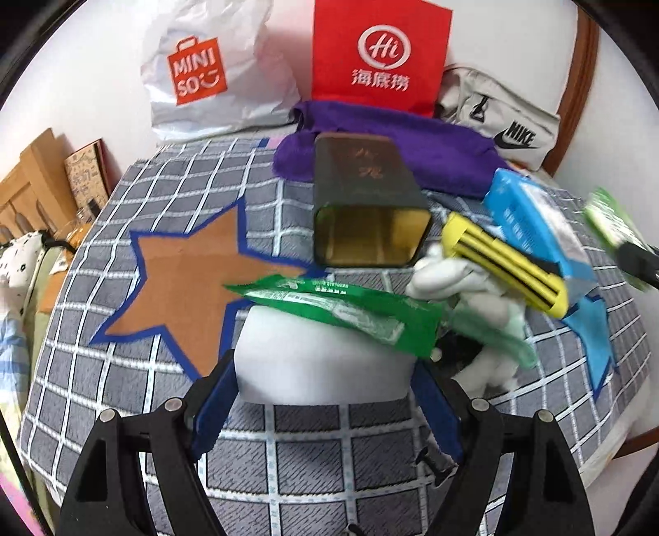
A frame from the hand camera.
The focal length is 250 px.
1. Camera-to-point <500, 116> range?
around 32.1 cm
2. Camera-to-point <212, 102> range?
around 26.1 cm
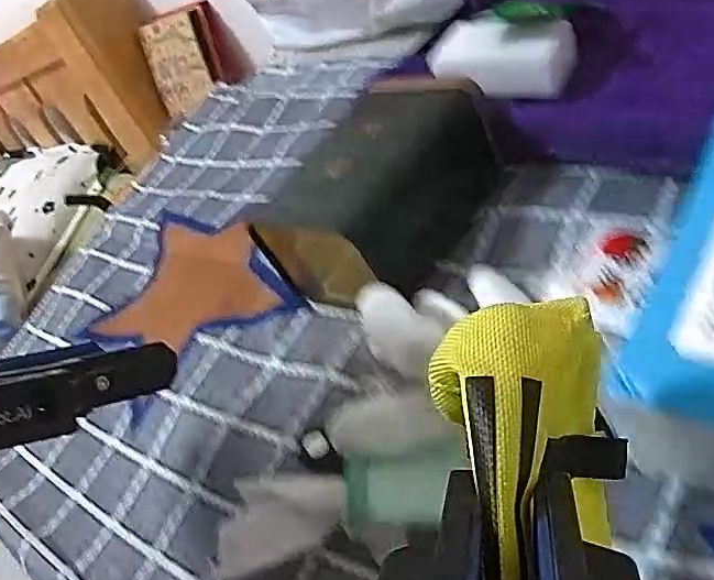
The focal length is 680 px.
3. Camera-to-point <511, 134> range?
around 35.6 cm
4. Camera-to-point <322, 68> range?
around 57.6 cm
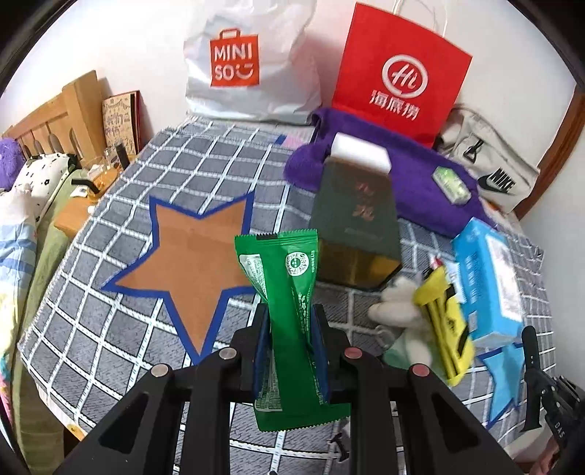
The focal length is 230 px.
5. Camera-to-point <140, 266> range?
around 18.7 cm
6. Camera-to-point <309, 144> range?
around 26.4 cm
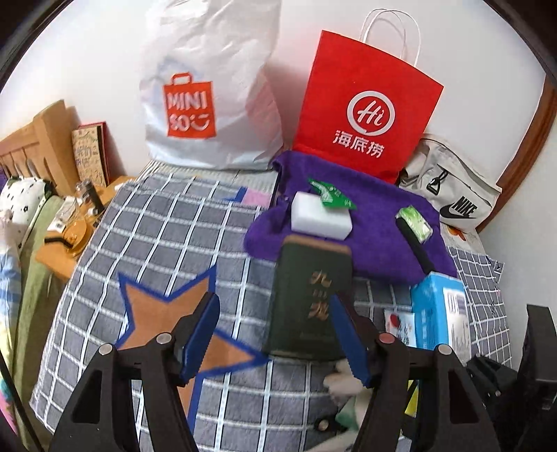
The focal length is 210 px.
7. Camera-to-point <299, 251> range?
around 21.5 cm
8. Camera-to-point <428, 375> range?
around 5.5 cm
